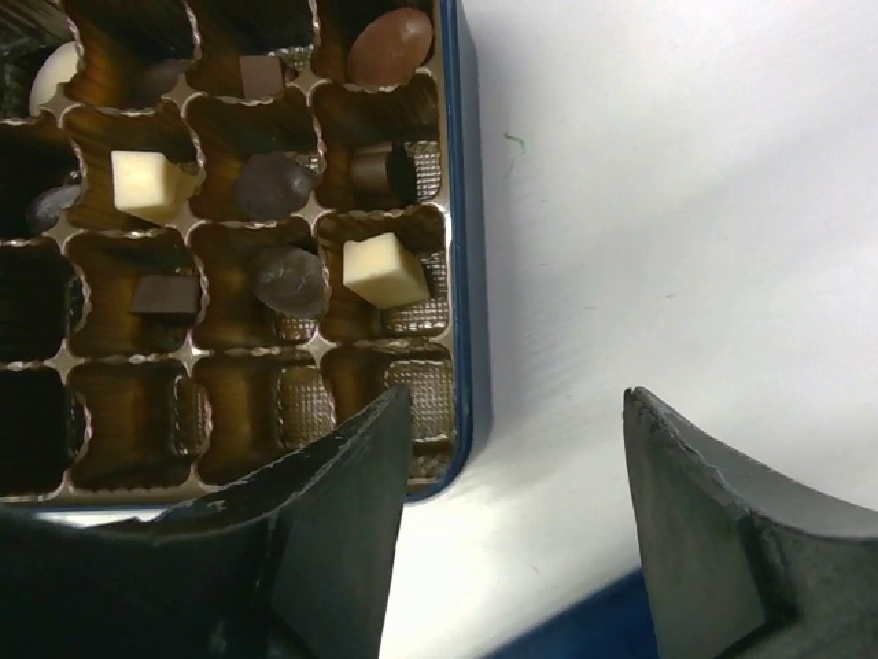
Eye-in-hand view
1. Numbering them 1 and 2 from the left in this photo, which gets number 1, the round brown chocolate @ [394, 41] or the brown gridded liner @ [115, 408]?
the brown gridded liner
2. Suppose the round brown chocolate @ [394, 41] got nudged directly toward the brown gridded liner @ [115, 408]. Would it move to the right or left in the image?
left
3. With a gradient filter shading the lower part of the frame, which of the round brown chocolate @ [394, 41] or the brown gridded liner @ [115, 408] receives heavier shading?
the brown gridded liner
